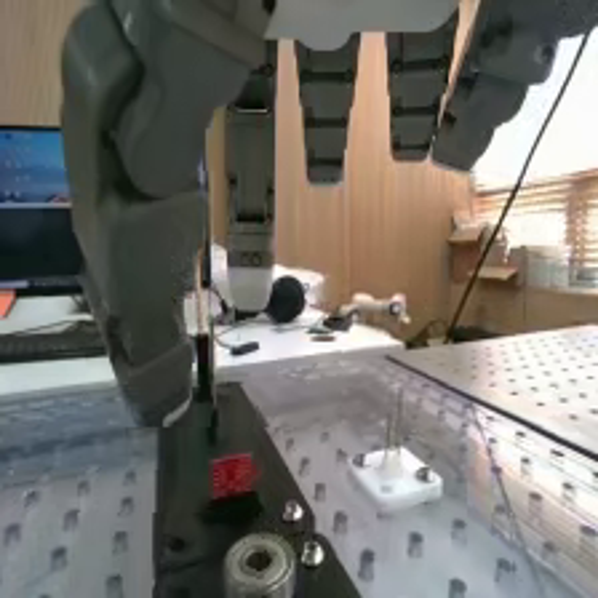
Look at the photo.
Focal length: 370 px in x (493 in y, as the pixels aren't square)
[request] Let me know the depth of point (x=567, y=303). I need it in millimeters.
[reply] 2438 mm
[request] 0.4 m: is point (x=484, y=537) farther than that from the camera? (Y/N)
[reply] N
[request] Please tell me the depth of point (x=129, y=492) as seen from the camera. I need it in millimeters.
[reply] 199 mm
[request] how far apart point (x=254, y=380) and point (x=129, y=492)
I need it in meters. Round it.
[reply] 0.18 m
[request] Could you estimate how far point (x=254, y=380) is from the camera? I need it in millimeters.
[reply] 370 mm
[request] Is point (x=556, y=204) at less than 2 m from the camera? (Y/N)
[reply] N
